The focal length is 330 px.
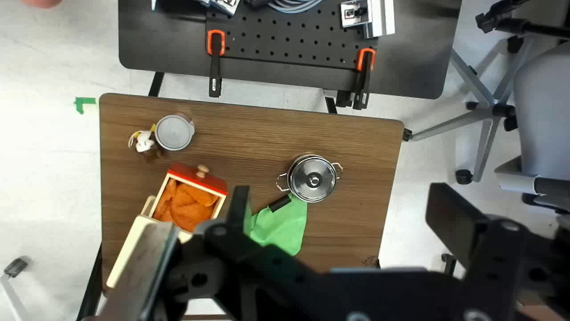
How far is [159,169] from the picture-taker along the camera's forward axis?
67.6 cm

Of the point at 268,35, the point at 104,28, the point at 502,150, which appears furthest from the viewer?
the point at 502,150

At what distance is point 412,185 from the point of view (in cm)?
155.2

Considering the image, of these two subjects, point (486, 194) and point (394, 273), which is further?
point (486, 194)

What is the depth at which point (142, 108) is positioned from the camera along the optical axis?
0.636 m

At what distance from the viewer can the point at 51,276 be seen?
4.708ft

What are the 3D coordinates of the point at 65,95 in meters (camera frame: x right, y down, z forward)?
(-0.847, -0.253, 1.262)

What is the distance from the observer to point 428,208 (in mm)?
162

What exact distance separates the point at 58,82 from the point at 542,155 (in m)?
1.628

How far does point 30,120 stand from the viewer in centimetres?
126.6

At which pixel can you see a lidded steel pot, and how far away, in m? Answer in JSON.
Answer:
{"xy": [313, 179], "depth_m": 0.675}

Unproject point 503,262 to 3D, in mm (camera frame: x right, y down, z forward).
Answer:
(60, 28, 89)

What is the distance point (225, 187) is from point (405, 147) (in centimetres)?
109.2

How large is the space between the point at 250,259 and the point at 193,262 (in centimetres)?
2.9

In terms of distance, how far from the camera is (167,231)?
110 mm

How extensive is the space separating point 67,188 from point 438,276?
1574 millimetres

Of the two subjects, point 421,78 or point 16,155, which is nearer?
point 421,78

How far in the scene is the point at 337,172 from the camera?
2.400 feet
